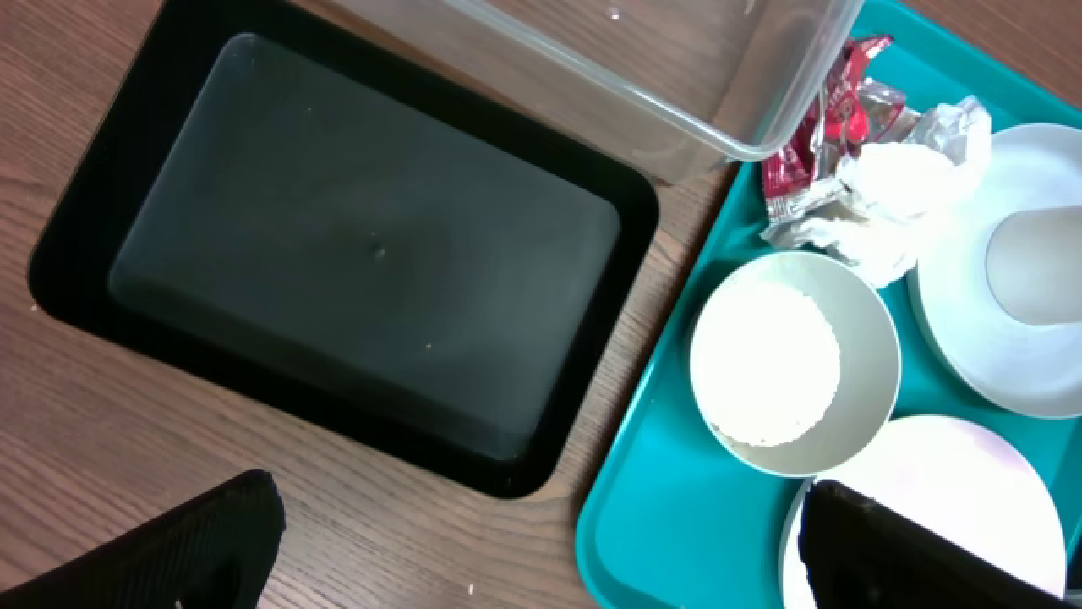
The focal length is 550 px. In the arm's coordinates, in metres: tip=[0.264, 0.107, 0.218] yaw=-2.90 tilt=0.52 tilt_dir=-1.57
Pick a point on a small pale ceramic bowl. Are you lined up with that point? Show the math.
Small pale ceramic bowl: at (814, 273)
Spot straight below the gripper: (487, 383)
Gap right in the picture ≈ 0.182 m
Gap up in the picture ≈ 0.065 m
Picture right, in the arm's axes = (cos(yaw), sin(yaw)) = (cos(-2.90), sin(-2.90)) = (-0.971, -0.239)
Picture up, in the arm's axes = (-sin(yaw), cos(yaw)) = (0.239, -0.971)
Move = gap right · picture right + gap up · picture up = 0.182 · (-0.971, -0.239) + 0.065 · (0.239, -0.971) = (-0.161, -0.107) m
Goal = tip + move = (0.264, 0.107) + (-0.161, -0.107) = (0.103, 0.000) m
Distance to move = √((-0.161)² + (-0.107)²) = 0.193 m
Lined up (within 0.02 m)? 0.193 ≥ 0.02, so no
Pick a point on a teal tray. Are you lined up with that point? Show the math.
Teal tray: at (678, 535)
Spot straight below the gripper: (487, 383)
Gap right in the picture ≈ 0.116 m
Gap up in the picture ≈ -0.090 m
Picture right, in the arm's axes = (cos(yaw), sin(yaw)) = (cos(-2.90), sin(-2.90)) = (-0.971, -0.239)
Picture up, in the arm's axes = (-sin(yaw), cos(yaw)) = (0.239, -0.971)
Move = gap right · picture right + gap up · picture up = 0.116 · (-0.971, -0.239) + (-0.090) · (0.239, -0.971) = (-0.134, 0.060) m
Goal = tip + move = (0.264, 0.107) + (-0.134, 0.060) = (0.130, 0.167) m
Distance to move = √((-0.134)² + 0.060²) = 0.147 m
Lined up (within 0.02 m)? 0.147 ≥ 0.02, so no
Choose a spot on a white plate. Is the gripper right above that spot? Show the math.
White plate: at (1016, 361)
Spot straight below the gripper: (487, 383)
Gap right in the picture ≈ 0.346 m
Gap up in the picture ≈ 0.016 m
Picture right, in the arm's axes = (cos(yaw), sin(yaw)) = (cos(-2.90), sin(-2.90)) = (-0.971, -0.239)
Picture up, in the arm's axes = (-sin(yaw), cos(yaw)) = (0.239, -0.971)
Move = gap right · picture right + gap up · picture up = 0.346 · (-0.971, -0.239) + 0.016 · (0.239, -0.971) = (-0.332, -0.098) m
Goal = tip + move = (0.264, 0.107) + (-0.332, -0.098) = (-0.068, 0.009) m
Distance to move = √((-0.332)² + (-0.098)²) = 0.346 m
Lined up (within 0.02 m)? 0.346 ≥ 0.02, so no
